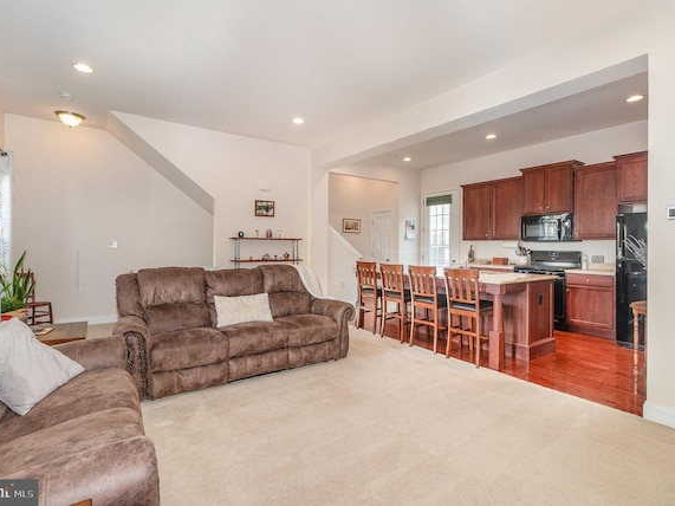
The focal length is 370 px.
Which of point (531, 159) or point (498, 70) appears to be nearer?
point (498, 70)

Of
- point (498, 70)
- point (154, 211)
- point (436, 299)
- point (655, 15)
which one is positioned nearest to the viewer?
point (655, 15)

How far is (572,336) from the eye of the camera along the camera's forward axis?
4.91 meters

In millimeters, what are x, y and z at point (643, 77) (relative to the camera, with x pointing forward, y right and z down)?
(3499, 2887, -1657)

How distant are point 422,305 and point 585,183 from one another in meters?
3.07

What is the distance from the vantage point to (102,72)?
3.49m

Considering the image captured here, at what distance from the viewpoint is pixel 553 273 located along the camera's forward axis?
5241mm

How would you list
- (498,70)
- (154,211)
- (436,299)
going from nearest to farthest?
(498,70)
(436,299)
(154,211)

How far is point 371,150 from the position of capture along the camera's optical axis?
511cm

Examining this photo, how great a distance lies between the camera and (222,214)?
213 inches

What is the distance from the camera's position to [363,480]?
1.90 m

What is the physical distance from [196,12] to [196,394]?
9.46ft

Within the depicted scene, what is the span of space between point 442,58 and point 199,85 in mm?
2398

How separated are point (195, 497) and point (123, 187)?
17.0ft

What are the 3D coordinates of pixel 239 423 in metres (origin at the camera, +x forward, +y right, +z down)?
(2.51, -0.67, 1.17)

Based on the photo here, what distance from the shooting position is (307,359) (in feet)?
11.9

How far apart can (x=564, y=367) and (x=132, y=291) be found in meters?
4.23

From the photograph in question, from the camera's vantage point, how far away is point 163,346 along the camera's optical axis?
2943 mm

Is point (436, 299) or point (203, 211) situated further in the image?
point (203, 211)

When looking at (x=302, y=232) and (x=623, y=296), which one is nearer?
(x=623, y=296)

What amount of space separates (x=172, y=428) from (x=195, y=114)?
12.1 ft

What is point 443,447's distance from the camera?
7.25 feet

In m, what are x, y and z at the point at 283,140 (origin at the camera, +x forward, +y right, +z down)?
(5.75, -0.85, -1.77)
